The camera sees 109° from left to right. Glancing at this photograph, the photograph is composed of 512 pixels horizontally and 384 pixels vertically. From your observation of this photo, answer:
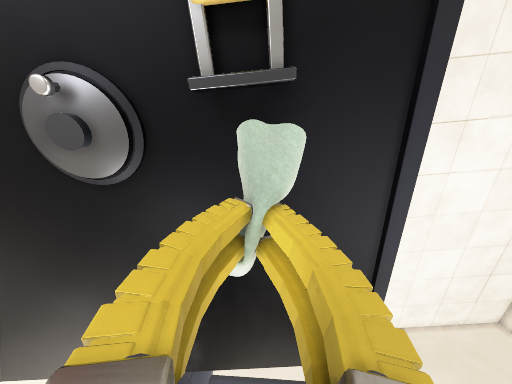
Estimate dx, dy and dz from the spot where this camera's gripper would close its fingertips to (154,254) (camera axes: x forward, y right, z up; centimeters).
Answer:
(-6.8, -4.1, 0.2)

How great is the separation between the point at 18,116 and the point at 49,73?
0.093m

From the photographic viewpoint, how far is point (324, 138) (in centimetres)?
28.2

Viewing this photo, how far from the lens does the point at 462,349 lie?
4.964ft

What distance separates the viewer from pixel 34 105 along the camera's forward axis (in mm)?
243

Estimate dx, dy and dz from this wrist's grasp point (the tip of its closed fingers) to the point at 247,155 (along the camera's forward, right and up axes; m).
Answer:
(0.009, -0.006, 0.058)

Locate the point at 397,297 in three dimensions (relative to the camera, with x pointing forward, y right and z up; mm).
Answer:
(1540, 1190, -887)

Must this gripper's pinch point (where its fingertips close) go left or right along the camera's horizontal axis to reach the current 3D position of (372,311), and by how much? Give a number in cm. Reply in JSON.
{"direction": "right", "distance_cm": 4.3}

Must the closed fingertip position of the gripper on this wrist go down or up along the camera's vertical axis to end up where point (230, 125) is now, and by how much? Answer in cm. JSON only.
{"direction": "up", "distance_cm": 12.8}

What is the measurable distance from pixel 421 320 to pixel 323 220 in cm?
220.2

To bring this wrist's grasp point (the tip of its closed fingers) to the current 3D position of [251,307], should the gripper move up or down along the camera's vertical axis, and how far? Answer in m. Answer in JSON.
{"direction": "down", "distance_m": 0.244}

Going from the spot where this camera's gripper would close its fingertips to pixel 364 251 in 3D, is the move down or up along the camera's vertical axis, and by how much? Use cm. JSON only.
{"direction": "down", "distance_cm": 9.1}

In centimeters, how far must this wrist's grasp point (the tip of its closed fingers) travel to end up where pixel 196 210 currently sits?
21.4

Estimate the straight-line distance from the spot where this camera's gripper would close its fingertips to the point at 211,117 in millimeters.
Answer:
197

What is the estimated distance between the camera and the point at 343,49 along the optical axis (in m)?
0.239

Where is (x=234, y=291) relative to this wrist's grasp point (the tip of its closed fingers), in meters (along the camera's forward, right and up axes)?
(0.266, -0.047, -0.195)

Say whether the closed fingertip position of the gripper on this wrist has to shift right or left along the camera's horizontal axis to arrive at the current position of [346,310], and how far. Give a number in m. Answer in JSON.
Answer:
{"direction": "right", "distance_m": 0.034}

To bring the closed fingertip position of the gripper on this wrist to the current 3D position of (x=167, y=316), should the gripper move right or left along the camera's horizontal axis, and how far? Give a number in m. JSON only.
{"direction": "left", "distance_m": 0.026}

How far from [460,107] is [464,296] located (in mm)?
1585

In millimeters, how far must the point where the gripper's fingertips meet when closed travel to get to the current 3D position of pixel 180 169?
209
